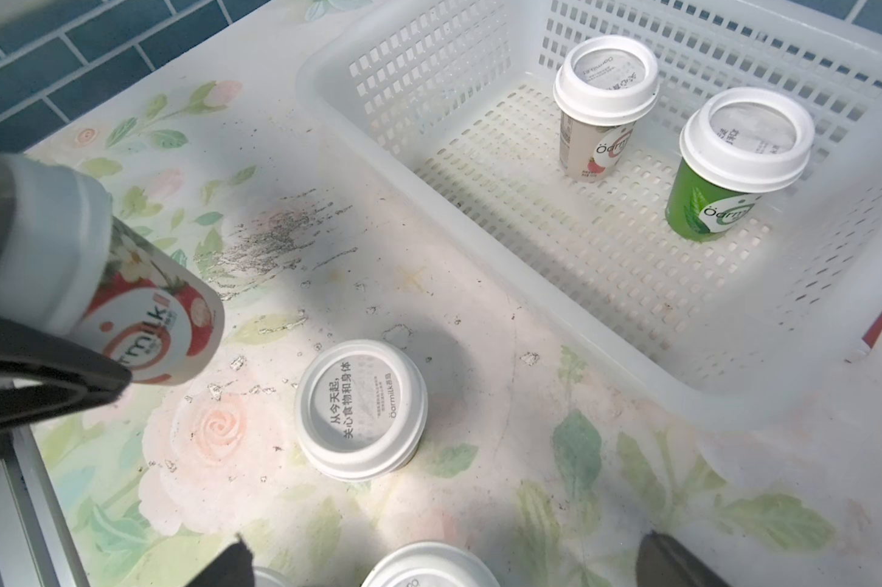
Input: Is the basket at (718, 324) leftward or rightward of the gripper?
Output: right
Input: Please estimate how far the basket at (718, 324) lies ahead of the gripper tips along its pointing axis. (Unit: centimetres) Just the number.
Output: 19.3
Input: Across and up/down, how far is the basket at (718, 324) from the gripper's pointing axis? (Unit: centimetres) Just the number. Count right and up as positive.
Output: 19.3, -4.2
